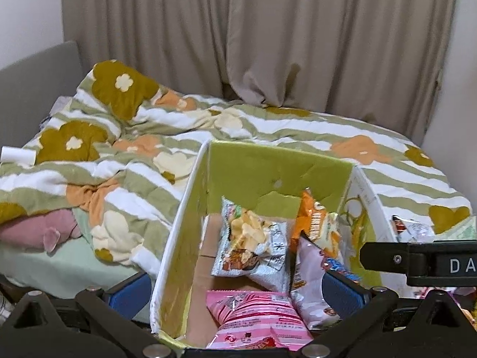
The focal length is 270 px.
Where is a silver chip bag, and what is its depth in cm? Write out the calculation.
Pixel: (252, 249)
Endpoints: (220, 240), (286, 250)
Size in the image = sqrt((286 - 220)**2 + (250 - 240)**2) = 67 px
Actual size ~ 8.9 cm
Distance = focal length * actual size / size in the image = 270 * 8.9 / 67 = 35.9 cm
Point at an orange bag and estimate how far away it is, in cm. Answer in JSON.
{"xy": [314, 220], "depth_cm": 36.7}
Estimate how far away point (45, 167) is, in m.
0.654
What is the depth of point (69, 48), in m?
1.059
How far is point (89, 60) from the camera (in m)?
1.206
